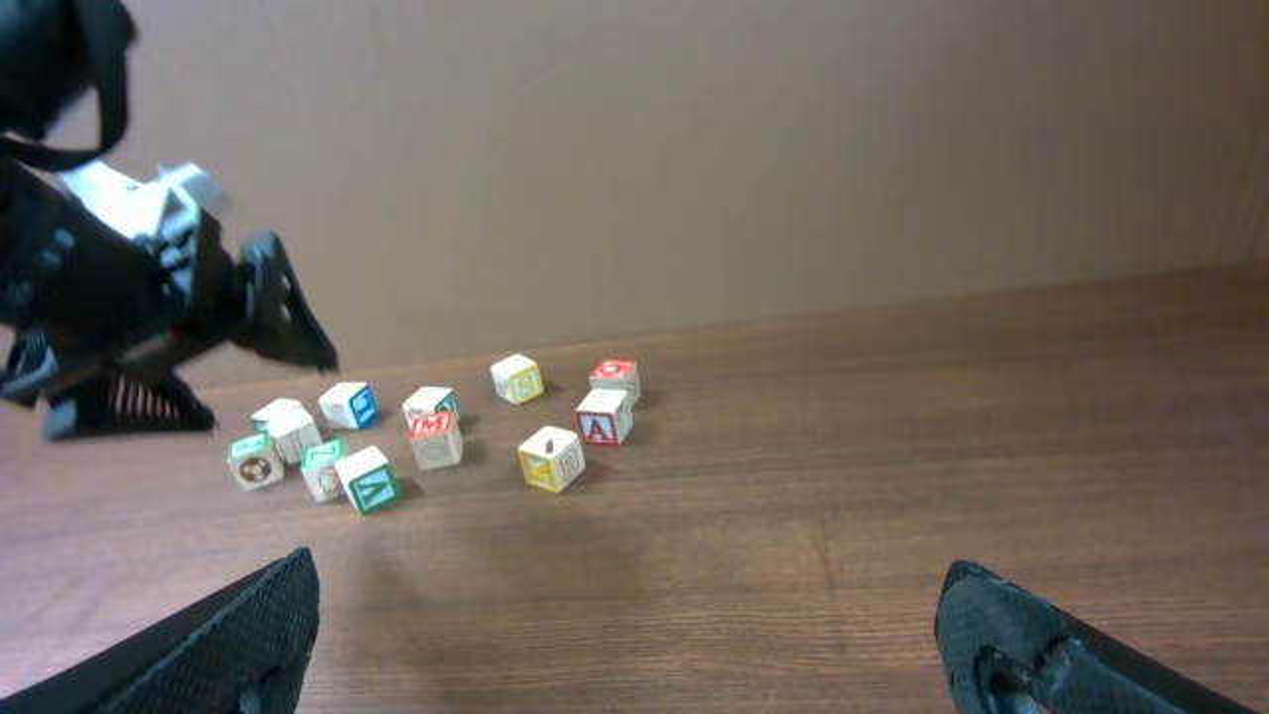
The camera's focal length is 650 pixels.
Moving the white cube at pixel (433, 427) the greatest distance sideways to touch a side border, which border, right or left, would it touch?
Right
To get the white cube at pixel (433, 427) more centred, should the arm rotate the camera a bit right?
No
